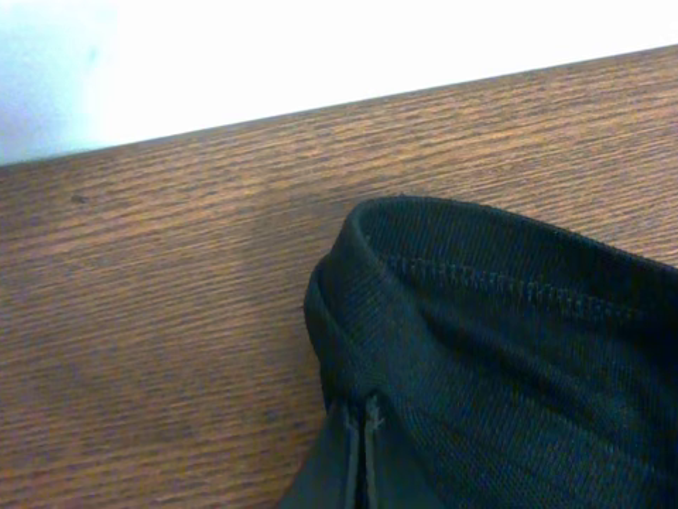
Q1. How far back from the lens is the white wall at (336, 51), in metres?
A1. I'd estimate 0.128 metres.

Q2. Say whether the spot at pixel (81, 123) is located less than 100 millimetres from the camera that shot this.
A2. No.

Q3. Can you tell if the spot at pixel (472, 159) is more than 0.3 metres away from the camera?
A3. No.

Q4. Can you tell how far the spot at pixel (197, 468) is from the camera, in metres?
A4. Approximately 0.105 metres.

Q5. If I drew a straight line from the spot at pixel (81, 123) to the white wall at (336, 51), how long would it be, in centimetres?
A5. Estimated: 7.5 centimetres.

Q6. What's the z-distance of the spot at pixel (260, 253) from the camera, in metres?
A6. Estimated at 0.122 metres.

